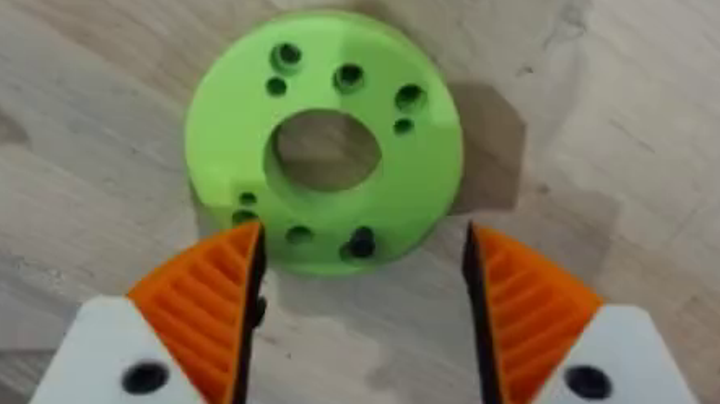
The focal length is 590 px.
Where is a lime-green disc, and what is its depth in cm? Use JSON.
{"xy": [322, 59], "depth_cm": 17.5}
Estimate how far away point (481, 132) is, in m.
0.204
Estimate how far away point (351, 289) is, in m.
0.240
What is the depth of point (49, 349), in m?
0.259
